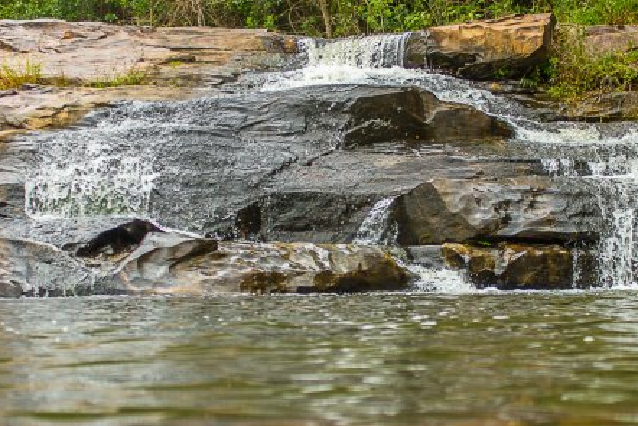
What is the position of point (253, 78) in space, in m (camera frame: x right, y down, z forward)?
(-0.95, -1.97, 15.26)

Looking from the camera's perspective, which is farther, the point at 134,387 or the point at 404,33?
the point at 404,33

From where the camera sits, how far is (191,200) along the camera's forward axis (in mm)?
10941

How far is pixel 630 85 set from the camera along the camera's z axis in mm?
13979

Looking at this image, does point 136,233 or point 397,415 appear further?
point 136,233

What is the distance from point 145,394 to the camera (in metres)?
3.03

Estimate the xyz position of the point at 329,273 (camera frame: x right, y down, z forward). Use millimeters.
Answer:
(90, 501, 8424)

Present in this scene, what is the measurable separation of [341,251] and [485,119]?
4473mm

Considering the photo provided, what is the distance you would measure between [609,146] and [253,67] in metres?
6.61

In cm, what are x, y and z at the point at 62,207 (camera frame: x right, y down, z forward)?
(-281, -6, 1152)

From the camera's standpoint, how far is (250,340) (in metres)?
4.50

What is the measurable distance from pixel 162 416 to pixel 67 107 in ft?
36.8

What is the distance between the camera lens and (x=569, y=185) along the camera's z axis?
9.79 metres

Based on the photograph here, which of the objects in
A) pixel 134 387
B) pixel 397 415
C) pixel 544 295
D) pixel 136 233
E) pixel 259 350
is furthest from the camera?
pixel 136 233

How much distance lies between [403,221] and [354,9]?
34.6 feet

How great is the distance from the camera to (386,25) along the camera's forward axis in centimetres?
1888

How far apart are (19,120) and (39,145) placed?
1162mm

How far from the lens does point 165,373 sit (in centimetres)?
349

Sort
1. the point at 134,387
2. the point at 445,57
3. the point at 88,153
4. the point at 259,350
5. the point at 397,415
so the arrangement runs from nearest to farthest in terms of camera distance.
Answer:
the point at 397,415
the point at 134,387
the point at 259,350
the point at 88,153
the point at 445,57

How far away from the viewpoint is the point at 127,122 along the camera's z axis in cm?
1291

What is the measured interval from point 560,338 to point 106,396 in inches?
83.8

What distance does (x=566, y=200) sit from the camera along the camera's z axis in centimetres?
961

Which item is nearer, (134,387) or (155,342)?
(134,387)
